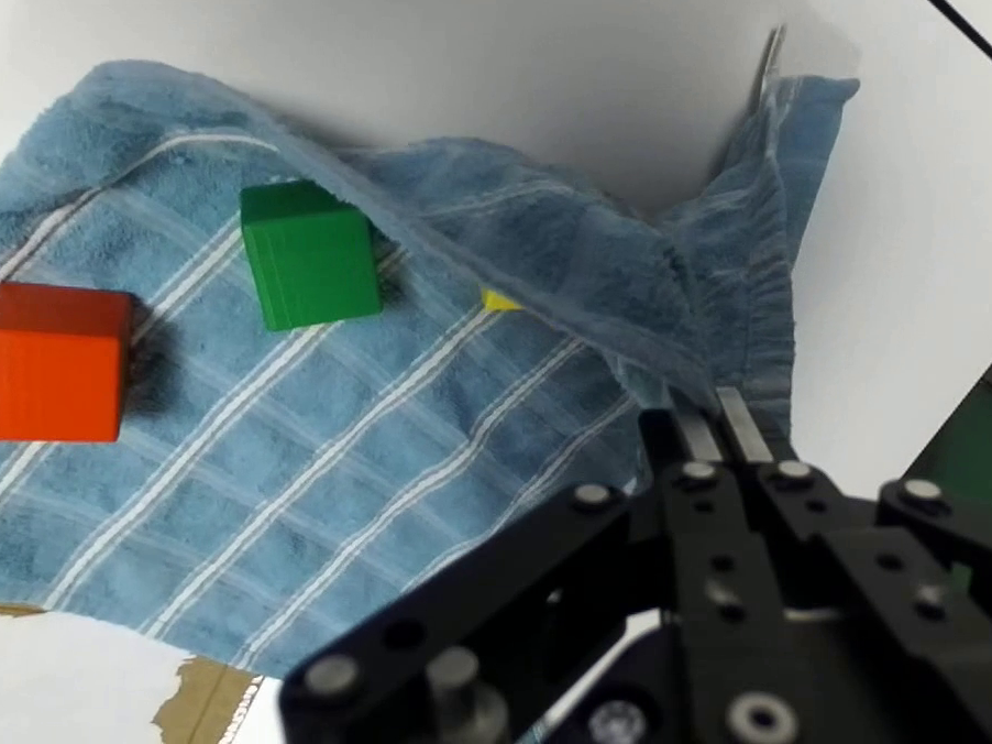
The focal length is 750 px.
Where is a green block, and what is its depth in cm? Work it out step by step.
Location: (305, 230)
Edges: (297, 181), (321, 323)
Span in pixels = sqrt((321 - 297)^2 + (323 - 181)^2) = 144 px
Real span ≈ 6.3 cm
Distance from the camera = focal length * real span / span in pixels = 750 * 6.3 / 144 = 32.8 cm
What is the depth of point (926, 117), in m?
0.443
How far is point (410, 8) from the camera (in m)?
0.327
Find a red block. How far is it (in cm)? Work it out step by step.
Location: (51, 338)
Edges: (42, 439), (54, 286)
Span in pixels = sqrt((54 - 42)^2 + (439 - 286)^2) = 153 px
Real span ≈ 6.5 cm
Distance from the camera = focal length * real span / span in pixels = 750 * 6.5 / 153 = 31.9 cm
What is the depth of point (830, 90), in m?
0.395
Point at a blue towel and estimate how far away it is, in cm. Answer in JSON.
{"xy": [333, 448], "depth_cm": 41.5}
